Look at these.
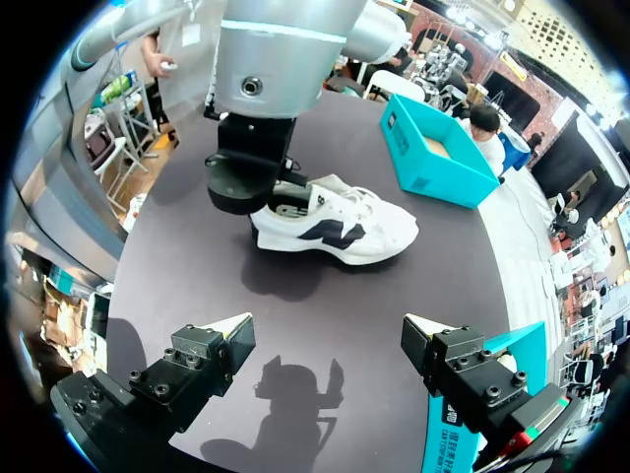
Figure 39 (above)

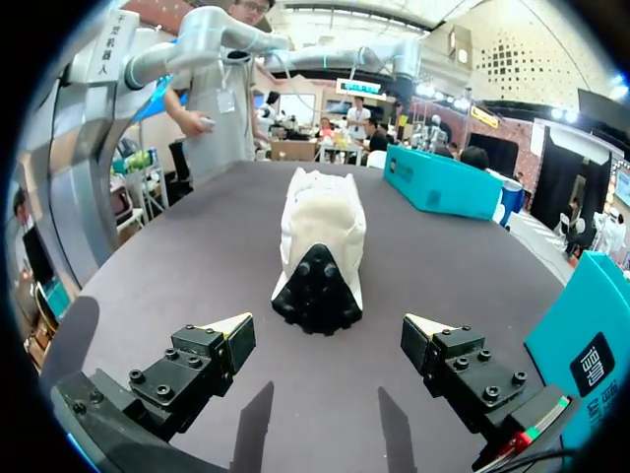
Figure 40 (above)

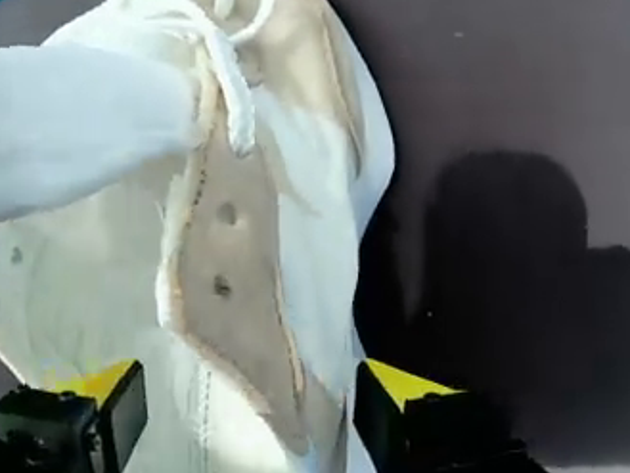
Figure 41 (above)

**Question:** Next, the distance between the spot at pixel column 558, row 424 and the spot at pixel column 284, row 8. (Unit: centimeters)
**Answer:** 19.7 cm

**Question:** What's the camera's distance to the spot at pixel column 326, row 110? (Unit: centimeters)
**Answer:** 11.8 cm

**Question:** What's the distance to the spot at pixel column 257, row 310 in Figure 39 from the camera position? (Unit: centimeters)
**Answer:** 30.7 cm

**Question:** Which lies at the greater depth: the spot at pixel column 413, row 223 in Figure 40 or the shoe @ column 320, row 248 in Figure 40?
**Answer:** The spot at pixel column 413, row 223 in Figure 40

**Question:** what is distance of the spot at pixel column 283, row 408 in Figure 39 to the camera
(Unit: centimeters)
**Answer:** 24.0 cm

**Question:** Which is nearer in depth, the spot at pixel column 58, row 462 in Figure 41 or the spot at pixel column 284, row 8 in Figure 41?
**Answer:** The spot at pixel column 58, row 462 in Figure 41

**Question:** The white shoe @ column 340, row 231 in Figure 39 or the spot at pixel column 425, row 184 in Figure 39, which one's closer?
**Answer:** The white shoe @ column 340, row 231 in Figure 39

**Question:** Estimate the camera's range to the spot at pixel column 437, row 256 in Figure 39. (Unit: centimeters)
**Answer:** 43.8 cm

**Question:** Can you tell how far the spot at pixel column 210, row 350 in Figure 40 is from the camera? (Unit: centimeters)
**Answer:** 6.4 cm

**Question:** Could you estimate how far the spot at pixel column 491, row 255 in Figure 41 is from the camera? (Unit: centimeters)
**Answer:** 15.3 cm

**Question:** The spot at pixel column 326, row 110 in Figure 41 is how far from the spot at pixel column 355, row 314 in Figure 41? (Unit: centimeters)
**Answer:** 8.7 cm

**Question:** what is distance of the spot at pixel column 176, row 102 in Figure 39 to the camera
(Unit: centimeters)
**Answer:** 54.3 cm

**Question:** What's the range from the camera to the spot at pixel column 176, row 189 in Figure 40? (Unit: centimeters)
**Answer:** 172.0 cm

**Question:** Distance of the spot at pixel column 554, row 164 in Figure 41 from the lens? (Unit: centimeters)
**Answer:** 14.7 cm

